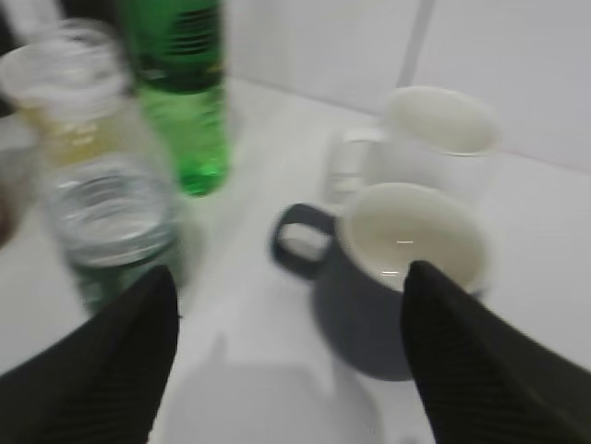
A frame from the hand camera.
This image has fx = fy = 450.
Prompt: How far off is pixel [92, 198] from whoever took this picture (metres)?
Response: It's roughly 0.179 m from the lens.

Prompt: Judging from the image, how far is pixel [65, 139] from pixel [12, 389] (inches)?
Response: About 5.0 in apart.

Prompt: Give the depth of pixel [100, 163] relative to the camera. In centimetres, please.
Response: 17.8 cm from the camera.

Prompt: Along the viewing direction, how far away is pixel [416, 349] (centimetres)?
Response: 11.0 cm from the camera.

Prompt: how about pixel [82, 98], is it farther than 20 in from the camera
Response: no

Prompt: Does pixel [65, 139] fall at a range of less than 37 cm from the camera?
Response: yes

